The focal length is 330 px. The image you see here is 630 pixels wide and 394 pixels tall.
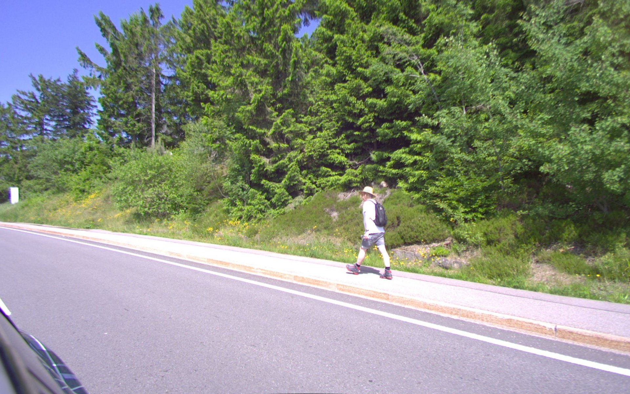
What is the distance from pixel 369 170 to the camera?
13.1 metres

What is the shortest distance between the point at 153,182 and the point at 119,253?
7922 mm

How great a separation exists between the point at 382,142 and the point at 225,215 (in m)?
7.86

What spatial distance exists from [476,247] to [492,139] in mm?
3076

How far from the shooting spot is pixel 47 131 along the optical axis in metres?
58.2

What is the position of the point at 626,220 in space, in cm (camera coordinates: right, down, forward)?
(606, 45, 626)

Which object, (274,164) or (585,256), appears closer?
(585,256)

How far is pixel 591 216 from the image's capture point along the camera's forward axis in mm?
7159

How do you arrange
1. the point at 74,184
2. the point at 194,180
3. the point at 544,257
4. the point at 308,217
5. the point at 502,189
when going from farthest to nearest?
the point at 74,184 → the point at 194,180 → the point at 308,217 → the point at 502,189 → the point at 544,257

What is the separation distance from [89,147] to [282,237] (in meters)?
33.1

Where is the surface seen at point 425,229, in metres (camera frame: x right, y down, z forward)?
(3.05, 0.86, 8.70)

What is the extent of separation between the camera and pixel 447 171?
9.48 m

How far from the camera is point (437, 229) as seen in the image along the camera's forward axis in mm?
8601

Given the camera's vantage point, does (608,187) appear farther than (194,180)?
No

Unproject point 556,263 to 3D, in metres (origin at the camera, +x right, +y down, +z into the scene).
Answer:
(4.83, 1.29, 6.42)

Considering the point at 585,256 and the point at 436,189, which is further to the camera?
the point at 436,189

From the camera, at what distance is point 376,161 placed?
45.0 feet

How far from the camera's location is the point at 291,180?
13.8 meters

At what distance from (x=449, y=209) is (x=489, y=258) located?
226 centimetres

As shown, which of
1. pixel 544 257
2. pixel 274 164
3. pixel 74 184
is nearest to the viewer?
pixel 544 257

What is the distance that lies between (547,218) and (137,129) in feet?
104

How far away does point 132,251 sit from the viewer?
10486mm

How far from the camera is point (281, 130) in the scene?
14366mm
